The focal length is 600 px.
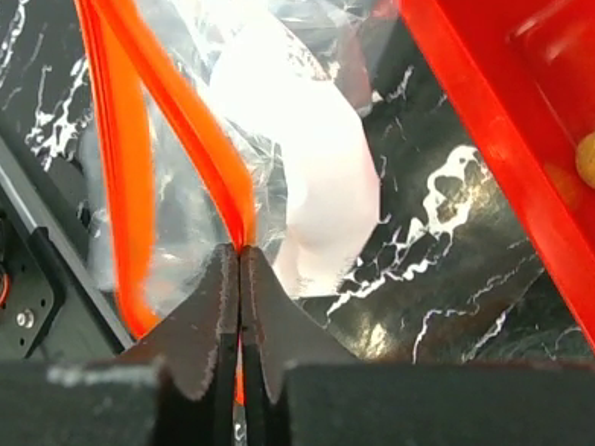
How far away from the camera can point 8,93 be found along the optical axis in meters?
0.512

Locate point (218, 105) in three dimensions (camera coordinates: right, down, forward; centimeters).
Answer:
(-2.0, -3.0, 15.0)

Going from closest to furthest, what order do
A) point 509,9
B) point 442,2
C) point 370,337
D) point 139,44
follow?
point 139,44 < point 442,2 < point 509,9 < point 370,337

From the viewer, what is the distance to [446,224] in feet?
0.915

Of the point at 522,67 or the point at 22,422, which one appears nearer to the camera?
the point at 22,422

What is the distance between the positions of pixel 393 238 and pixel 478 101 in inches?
4.35

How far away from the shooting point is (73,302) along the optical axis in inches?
16.86

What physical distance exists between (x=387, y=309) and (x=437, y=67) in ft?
0.427

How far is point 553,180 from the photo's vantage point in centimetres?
18.5

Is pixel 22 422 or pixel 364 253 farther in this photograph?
pixel 364 253

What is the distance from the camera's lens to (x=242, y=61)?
153 millimetres

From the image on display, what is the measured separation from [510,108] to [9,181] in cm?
42.4

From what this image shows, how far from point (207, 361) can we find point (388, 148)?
0.764 ft

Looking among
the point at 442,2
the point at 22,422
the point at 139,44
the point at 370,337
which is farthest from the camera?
the point at 370,337

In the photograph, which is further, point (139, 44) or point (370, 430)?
point (139, 44)

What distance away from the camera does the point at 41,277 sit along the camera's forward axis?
0.440 m

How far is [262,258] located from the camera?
0.132 meters

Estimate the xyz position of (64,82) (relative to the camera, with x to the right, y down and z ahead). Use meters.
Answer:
(-0.189, -0.113, 0.462)

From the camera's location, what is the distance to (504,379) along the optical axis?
35 millimetres

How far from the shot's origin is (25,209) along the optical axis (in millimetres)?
470

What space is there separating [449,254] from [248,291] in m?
0.182

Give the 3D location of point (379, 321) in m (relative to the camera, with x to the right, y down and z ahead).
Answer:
(0.039, 0.047, 0.294)

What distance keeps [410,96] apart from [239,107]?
162 mm
